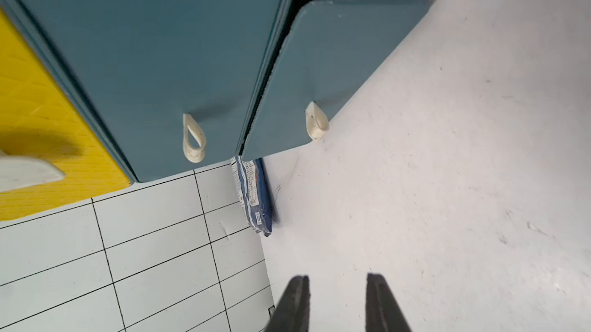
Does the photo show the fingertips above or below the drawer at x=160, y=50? below
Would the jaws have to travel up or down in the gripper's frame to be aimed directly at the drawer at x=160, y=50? up
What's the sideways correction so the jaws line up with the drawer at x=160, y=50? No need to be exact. left by 7 cm
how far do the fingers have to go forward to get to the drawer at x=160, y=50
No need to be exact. approximately 4 cm
